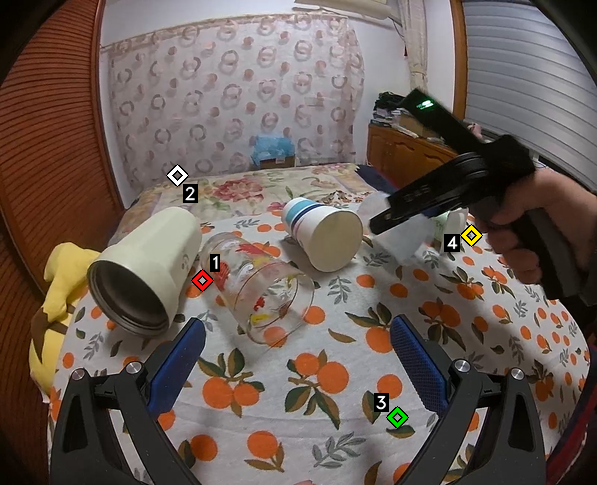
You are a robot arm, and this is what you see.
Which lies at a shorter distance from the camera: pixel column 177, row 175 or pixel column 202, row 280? Pixel column 202, row 280, by the look of it.
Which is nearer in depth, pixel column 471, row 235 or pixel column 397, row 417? It's pixel column 397, row 417.
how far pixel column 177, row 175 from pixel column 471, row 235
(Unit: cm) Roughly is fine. approx 217 centimetres
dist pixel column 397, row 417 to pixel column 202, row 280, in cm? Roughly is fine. It comes to 23 centimetres.
